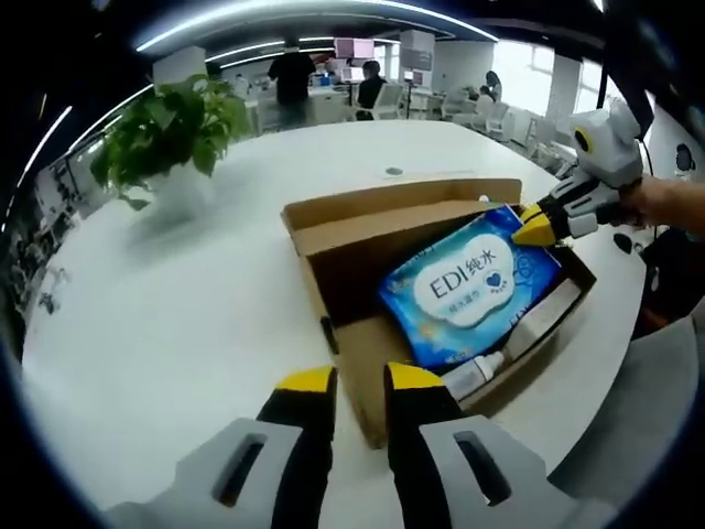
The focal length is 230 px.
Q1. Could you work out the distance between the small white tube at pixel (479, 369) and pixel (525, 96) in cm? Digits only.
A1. 551.9

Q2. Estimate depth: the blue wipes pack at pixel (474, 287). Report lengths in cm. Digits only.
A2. 20.2

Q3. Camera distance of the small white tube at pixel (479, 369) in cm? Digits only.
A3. 17.4

